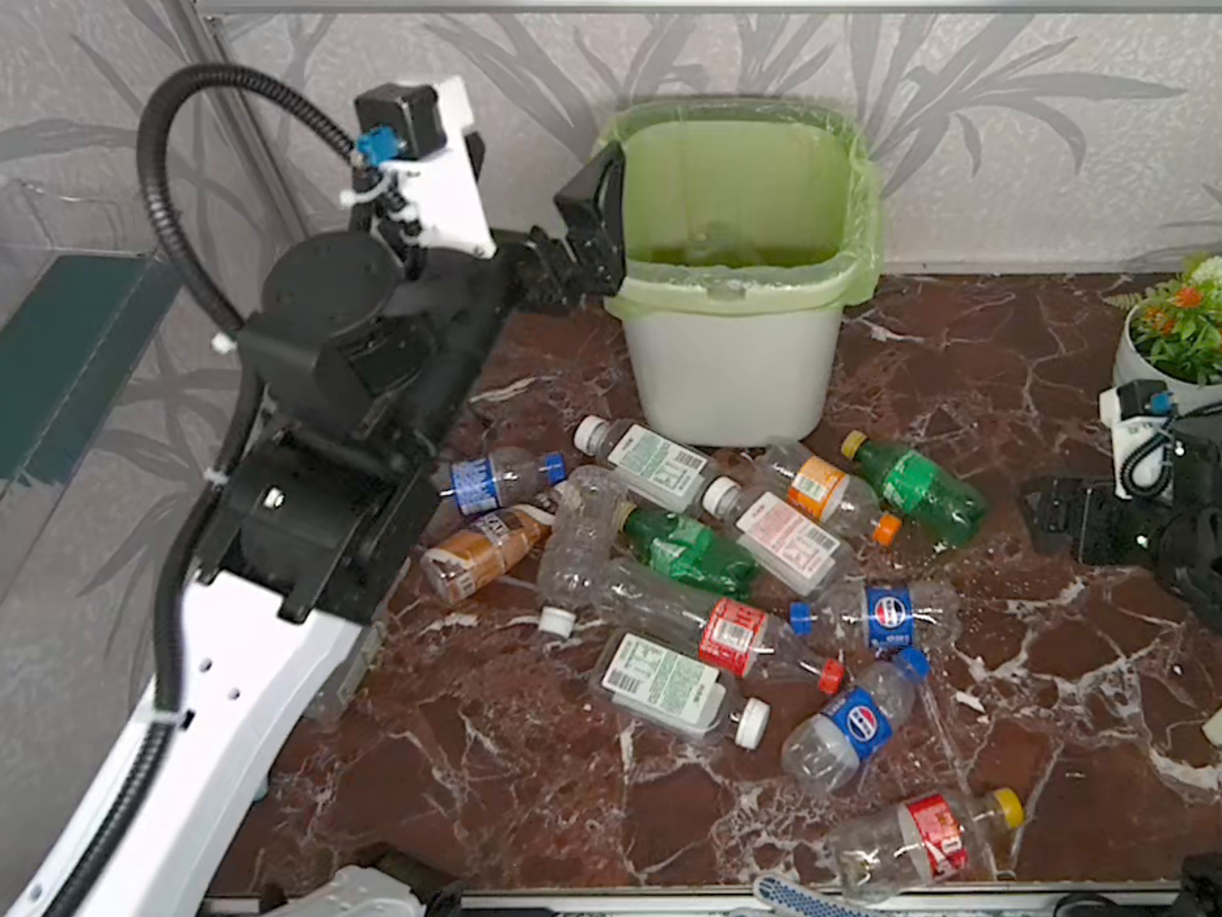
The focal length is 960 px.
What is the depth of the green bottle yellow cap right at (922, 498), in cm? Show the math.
True size ~ 13.8 cm
Endpoints: (861, 467), (984, 530)
Apparent size = sqrt((984 - 861)**2 + (530 - 467)**2) = 138 px
Depth = focal length * true size / apparent size = 960 * 13.8 / 138 = 96.0 cm
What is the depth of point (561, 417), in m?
1.105
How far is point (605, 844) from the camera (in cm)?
81.1
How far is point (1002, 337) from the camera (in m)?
1.182
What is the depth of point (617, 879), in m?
0.794
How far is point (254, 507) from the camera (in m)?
0.438
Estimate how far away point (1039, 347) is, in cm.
117.2
